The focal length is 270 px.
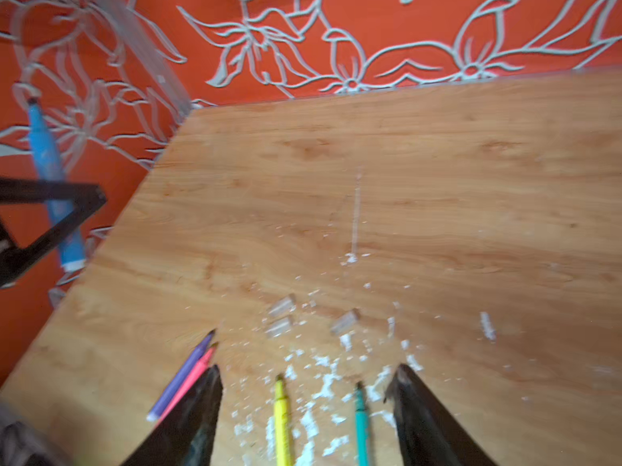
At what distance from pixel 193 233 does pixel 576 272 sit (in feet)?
1.864

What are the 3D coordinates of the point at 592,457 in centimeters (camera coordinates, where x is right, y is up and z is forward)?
(24.0, -17.9, 23.9)

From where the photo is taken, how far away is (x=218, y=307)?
1.387ft

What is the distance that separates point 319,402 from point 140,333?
31.8cm

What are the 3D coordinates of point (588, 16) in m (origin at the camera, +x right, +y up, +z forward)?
(0.420, 0.307, 0.405)

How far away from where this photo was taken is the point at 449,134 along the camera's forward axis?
0.451m

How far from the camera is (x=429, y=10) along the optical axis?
45.3 cm

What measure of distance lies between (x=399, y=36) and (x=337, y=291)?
45.8 cm

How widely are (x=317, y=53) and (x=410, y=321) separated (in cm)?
53.1

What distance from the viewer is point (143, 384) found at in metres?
0.396

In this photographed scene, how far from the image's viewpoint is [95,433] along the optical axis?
382 mm

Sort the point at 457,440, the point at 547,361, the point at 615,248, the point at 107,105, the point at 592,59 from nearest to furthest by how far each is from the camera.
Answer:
1. the point at 457,440
2. the point at 547,361
3. the point at 615,248
4. the point at 592,59
5. the point at 107,105

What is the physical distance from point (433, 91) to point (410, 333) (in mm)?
428

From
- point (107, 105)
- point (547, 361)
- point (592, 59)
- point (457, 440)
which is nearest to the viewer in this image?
point (457, 440)

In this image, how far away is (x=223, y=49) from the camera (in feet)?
2.046

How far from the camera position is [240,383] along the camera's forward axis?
35.6cm

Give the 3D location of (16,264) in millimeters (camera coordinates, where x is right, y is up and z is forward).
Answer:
(-176, -18, 158)

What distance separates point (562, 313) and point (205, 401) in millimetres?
366

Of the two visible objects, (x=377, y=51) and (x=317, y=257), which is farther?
(x=377, y=51)

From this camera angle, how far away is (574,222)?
1.083 feet

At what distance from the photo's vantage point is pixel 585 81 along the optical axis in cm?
42.1

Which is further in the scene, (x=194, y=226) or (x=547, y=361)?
(x=194, y=226)
